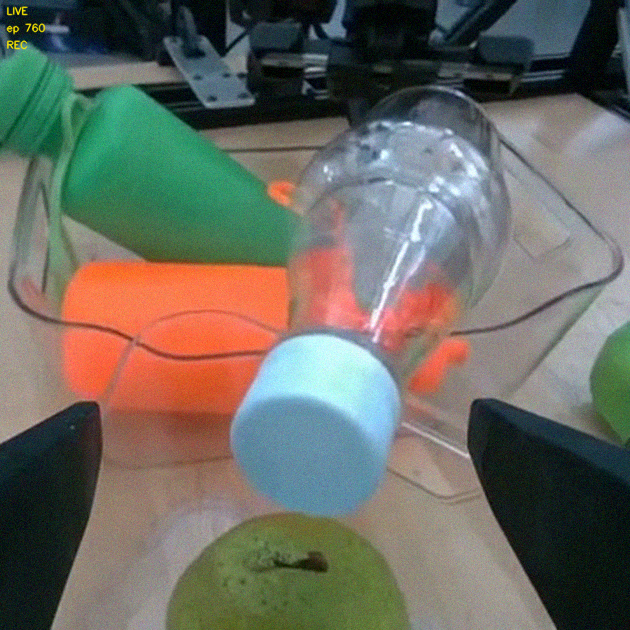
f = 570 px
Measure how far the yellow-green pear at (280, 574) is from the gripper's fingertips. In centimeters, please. 6.4
